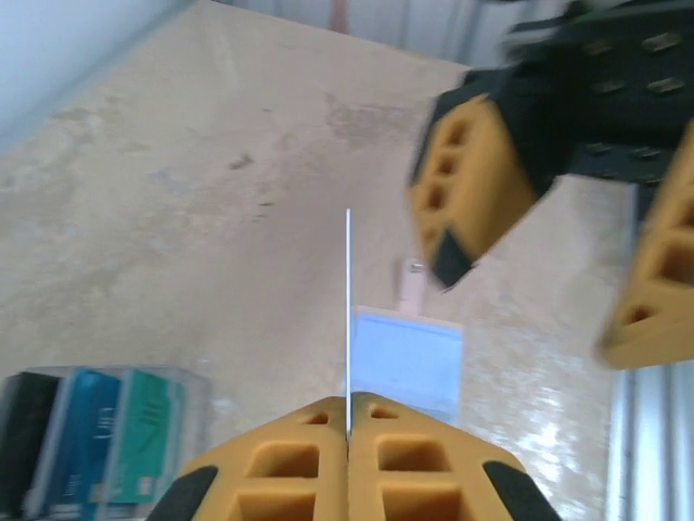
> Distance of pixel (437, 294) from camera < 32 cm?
No
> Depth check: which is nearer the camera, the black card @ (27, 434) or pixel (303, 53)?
The black card @ (27, 434)
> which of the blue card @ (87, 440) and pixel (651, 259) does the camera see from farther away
The blue card @ (87, 440)
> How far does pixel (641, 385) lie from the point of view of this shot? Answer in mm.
368 mm
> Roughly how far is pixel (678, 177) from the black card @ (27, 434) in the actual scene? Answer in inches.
14.2 in
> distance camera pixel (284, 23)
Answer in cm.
68.6 cm
